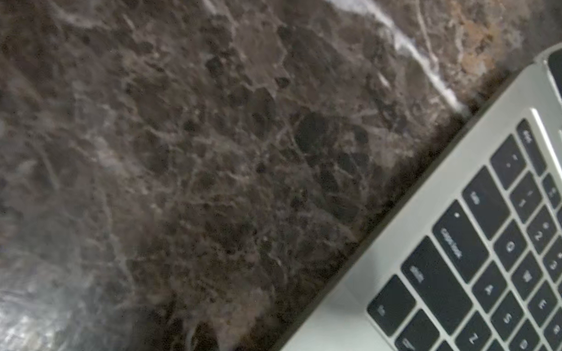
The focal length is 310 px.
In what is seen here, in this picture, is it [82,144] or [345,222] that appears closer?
[82,144]

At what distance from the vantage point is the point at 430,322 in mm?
113

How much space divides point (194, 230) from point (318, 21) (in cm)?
7.3

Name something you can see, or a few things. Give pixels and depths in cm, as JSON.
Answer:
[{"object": "black keys", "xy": [543, 304], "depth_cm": 13.4}]

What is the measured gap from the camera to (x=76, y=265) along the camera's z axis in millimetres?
86

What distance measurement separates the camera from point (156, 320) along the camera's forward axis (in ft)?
0.298

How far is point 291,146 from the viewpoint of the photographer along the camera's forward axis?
10.0 centimetres

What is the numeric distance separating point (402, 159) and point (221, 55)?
0.072 meters

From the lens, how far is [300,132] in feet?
0.331

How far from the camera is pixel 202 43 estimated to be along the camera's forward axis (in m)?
0.092

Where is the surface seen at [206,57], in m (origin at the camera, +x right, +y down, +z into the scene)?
(-0.021, -0.032, 0.093)

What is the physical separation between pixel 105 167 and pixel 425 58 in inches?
4.43

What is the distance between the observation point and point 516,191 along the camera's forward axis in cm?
12.3

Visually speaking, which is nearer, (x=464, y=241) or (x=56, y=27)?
(x=56, y=27)

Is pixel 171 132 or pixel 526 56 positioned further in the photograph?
pixel 526 56

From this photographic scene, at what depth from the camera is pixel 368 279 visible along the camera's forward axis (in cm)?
10.3

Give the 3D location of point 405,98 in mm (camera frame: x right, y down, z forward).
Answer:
(47, -27, 112)

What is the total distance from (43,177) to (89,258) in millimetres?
22
